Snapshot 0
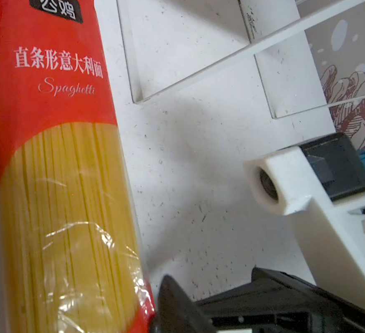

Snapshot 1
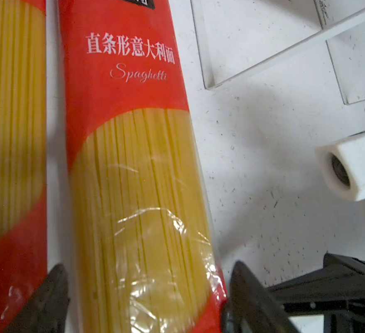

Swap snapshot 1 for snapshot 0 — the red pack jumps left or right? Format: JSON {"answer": "left"}
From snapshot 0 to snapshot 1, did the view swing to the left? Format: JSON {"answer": "yes"}
